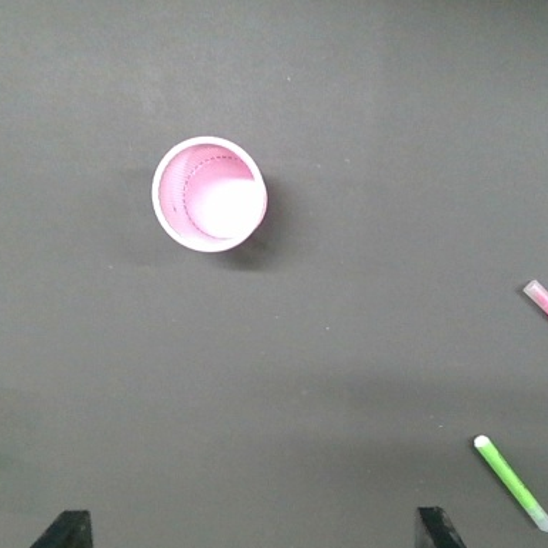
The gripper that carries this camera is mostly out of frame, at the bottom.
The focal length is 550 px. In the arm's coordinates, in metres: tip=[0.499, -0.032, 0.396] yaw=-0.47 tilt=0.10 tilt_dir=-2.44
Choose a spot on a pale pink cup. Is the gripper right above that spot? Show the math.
Pale pink cup: pixel (208, 197)
Going straight down, the gripper lands at: (295, 327)
Offset right in the picture ≈ -0.080 m
Offset up in the picture ≈ 0.130 m
Picture right, in the arm's axes = (cos(yaw), sin(yaw)) = (cos(-0.47), sin(-0.47)) = (0.892, -0.453)
Picture up, in the arm's axes = (-sin(yaw), cos(yaw)) = (0.453, 0.892)
Move = offset right × picture right + offset up × picture up = -0.080 × (0.892, -0.453) + 0.130 × (0.453, 0.892) = (-0.012, 0.152) m
Target = tip + move = (0.499, -0.032) + (-0.012, 0.152) = (0.487, 0.120) m
Distance to move = √((-0.012)² + 0.152²) = 0.152 m
Lined up (within 0.02 m)? 0.152 ≥ 0.02, so no
